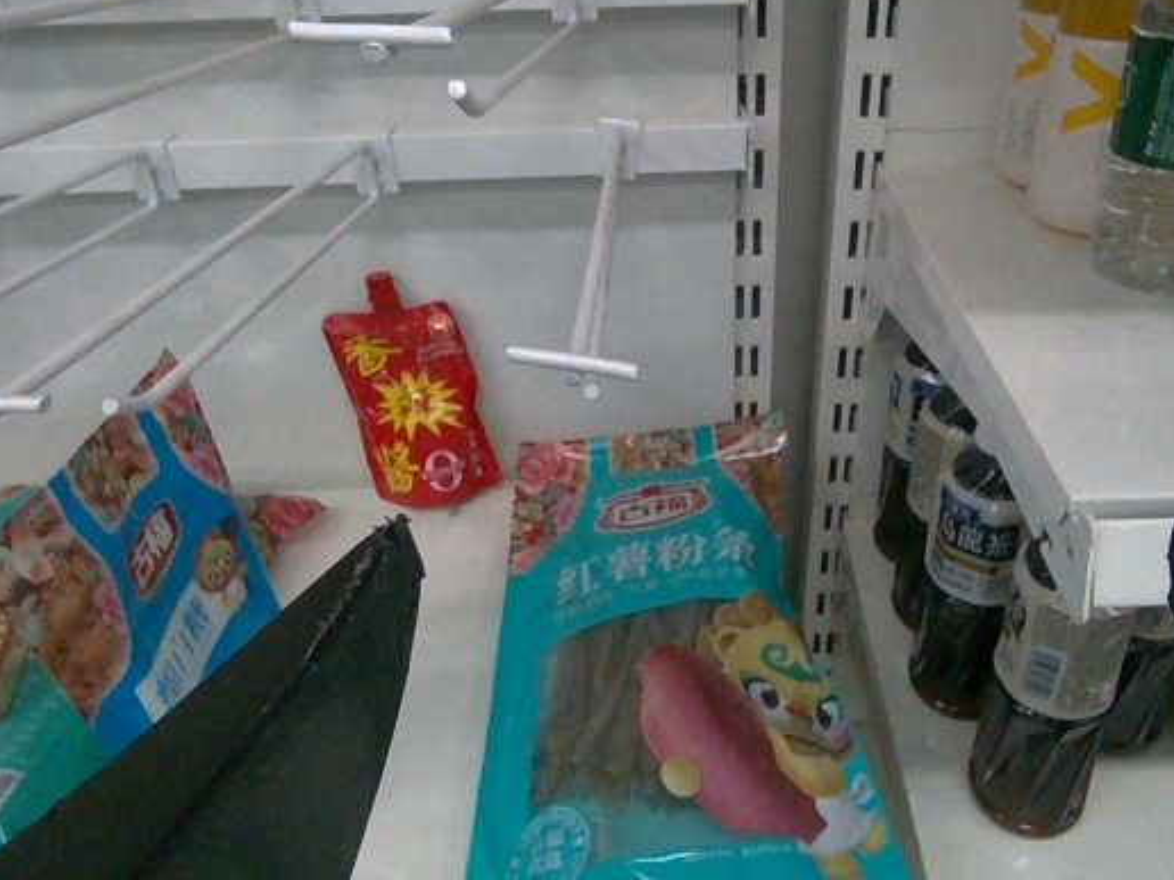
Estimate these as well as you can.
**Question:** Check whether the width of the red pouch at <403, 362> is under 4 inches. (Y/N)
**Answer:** Y.

